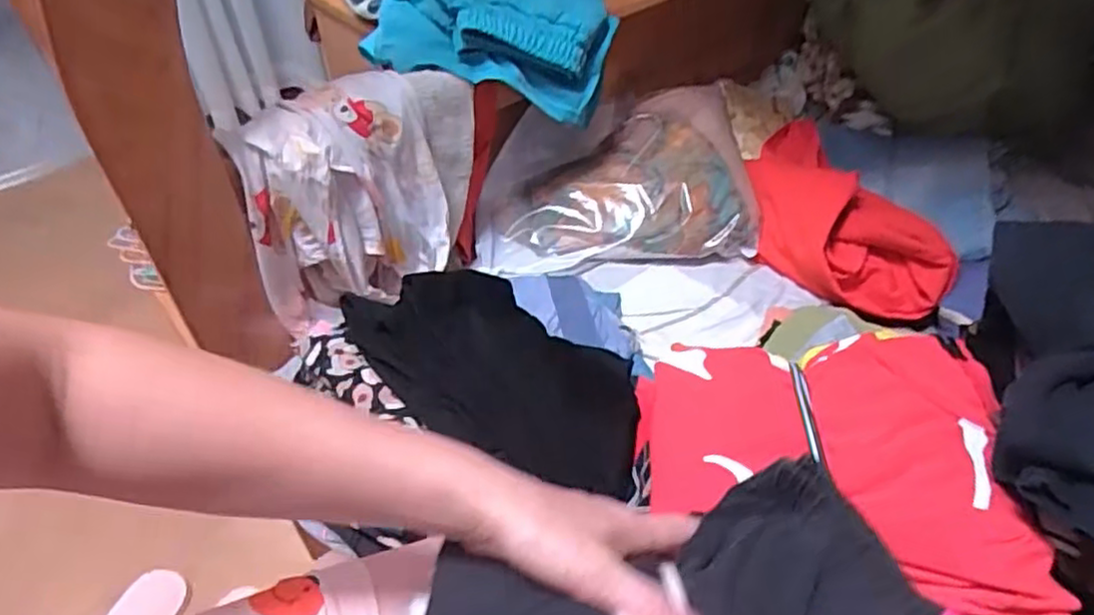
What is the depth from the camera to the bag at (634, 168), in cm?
89.5
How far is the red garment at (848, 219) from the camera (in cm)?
85.0
